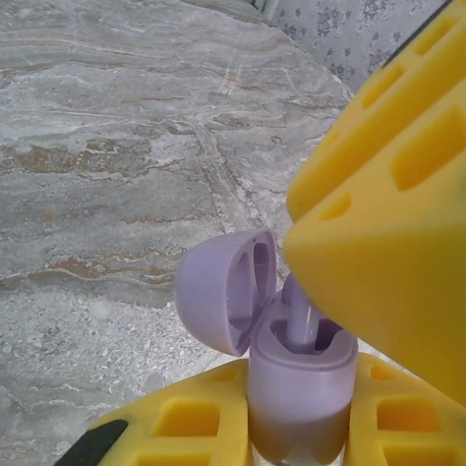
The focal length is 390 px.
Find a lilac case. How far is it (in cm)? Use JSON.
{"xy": [303, 356], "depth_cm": 6.6}
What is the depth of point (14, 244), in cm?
22.9
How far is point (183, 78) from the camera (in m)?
0.41
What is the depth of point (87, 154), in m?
0.29
